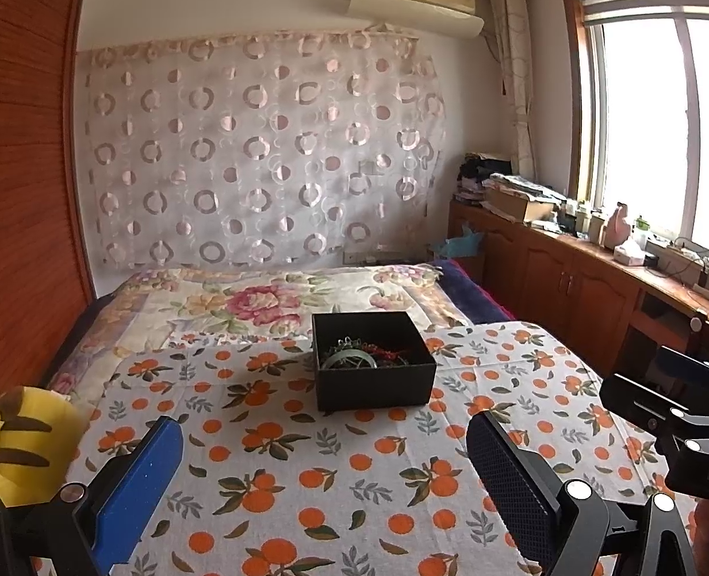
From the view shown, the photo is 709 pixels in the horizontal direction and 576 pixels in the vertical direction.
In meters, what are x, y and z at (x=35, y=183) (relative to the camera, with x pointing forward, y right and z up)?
(0.703, -0.939, 0.348)

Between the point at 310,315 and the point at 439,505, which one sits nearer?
the point at 439,505

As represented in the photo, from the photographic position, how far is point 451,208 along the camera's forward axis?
2.379 metres

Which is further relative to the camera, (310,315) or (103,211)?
(103,211)

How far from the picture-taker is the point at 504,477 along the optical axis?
0.267 ft

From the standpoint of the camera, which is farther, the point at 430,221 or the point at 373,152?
the point at 430,221

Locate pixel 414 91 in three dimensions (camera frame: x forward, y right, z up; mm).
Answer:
(2017, 409, 1277)

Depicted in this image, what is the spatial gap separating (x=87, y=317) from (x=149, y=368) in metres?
0.871

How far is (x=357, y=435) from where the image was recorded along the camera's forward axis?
335 millimetres

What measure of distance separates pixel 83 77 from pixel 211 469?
2423 mm

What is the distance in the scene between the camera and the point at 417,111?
6.798 ft

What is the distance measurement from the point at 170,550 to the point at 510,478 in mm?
262

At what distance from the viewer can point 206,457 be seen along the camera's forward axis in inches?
11.35

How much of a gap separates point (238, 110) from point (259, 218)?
2.254 ft

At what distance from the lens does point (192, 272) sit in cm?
141.1

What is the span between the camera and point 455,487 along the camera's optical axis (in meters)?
0.274

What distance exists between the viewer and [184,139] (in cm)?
178.8

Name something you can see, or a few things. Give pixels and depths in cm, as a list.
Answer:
- small open black box (374, 387): 36.0 cm
- floral quilt (233, 299): 124.8 cm
